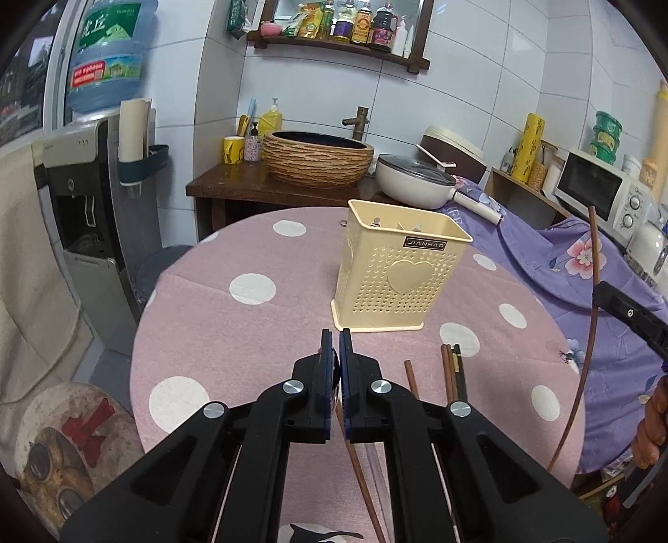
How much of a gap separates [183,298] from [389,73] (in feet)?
3.695

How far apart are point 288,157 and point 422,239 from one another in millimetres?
572

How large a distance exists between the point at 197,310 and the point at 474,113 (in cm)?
133.5

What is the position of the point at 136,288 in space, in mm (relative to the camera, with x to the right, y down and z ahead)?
(-617, 60, 628)

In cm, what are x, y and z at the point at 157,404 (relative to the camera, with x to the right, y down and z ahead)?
(-18.2, 13.9, 19.1)

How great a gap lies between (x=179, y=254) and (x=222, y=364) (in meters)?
0.689

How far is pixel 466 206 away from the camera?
73.2cm

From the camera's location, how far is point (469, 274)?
0.512 m

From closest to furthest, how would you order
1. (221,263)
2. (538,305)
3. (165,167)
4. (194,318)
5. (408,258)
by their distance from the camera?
(408,258) < (194,318) < (221,263) < (538,305) < (165,167)

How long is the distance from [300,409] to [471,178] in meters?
1.093

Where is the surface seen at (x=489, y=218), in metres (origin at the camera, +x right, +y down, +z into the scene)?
(0.488, -0.162, 0.693)

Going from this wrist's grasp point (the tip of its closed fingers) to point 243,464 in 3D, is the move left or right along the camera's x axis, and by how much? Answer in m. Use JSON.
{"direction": "left", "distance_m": 0.022}

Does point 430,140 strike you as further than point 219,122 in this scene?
Yes

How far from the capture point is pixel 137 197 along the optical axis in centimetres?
55.7

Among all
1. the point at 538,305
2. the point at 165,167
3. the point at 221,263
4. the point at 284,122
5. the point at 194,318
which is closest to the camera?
the point at 194,318

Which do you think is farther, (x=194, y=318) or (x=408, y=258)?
(x=194, y=318)

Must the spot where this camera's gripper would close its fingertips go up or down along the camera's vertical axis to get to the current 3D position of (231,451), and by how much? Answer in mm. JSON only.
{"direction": "down", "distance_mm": 22}

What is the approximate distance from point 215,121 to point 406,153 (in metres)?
0.831

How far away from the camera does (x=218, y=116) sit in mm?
757

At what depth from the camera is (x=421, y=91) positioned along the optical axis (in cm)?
89.3

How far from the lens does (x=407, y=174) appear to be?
2.325 ft

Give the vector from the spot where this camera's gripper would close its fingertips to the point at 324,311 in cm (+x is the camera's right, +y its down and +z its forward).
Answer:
(-1.3, 2.4, 22.3)

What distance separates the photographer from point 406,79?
86.5 cm

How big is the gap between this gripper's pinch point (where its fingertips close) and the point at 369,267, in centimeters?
14.8

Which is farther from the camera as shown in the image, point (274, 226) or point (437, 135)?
point (437, 135)

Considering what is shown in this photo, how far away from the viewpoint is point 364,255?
0.257 m

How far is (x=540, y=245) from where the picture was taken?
68.9cm
